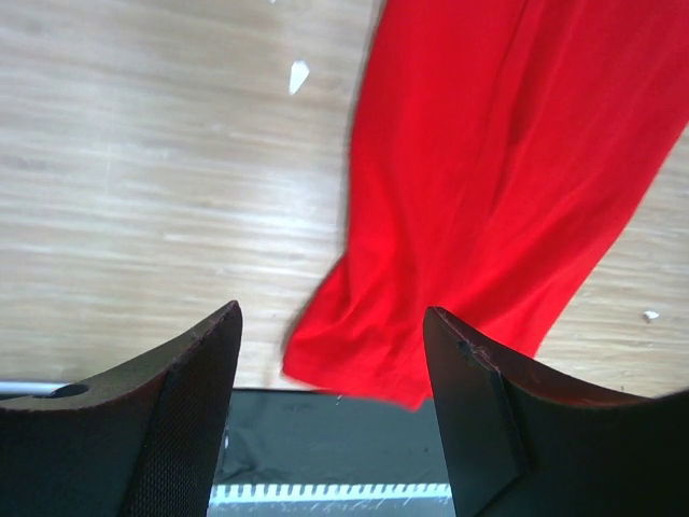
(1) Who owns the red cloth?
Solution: Can't tell from the photo.
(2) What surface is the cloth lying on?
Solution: A light wood-grain surface.
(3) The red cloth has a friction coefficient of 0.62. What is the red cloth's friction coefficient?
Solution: The red cloth's friction coefficient is 0.62.
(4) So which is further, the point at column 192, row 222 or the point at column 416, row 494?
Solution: The point at column 416, row 494.
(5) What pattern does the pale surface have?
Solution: It has a streaky wood-grain pattern.
